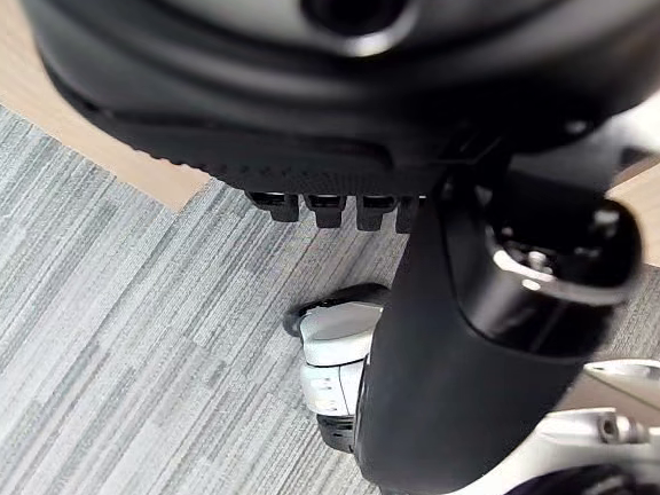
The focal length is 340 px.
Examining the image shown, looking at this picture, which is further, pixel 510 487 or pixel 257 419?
pixel 257 419

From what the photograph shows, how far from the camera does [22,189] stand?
672 mm

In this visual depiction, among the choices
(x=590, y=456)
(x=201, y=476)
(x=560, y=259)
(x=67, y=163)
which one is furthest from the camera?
(x=67, y=163)

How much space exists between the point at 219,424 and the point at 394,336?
2.028ft

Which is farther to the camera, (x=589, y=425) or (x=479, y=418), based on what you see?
(x=589, y=425)

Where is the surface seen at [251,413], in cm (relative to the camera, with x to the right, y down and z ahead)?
(-13.2, 28.1, 58.3)

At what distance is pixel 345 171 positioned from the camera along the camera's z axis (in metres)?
0.062

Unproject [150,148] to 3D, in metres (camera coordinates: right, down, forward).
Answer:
(-0.032, -0.017, 0.063)

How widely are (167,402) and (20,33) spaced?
0.539m

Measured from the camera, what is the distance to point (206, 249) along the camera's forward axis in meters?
0.627

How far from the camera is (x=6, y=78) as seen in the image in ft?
0.918

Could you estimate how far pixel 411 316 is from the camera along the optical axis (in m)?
0.064

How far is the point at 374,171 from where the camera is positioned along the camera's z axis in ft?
0.194

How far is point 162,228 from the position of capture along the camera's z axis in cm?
63.9

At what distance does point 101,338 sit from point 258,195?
0.650 m

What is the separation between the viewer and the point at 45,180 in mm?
671

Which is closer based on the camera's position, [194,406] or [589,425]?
[589,425]

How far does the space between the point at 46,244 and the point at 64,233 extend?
0.127 ft

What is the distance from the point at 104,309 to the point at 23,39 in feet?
1.560

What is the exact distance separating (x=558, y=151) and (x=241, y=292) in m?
0.603

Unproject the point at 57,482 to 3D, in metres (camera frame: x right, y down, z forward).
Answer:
(-0.460, 0.399, 0.592)

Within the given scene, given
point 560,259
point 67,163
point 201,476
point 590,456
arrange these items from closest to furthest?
point 560,259, point 590,456, point 201,476, point 67,163

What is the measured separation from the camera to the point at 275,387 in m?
0.586
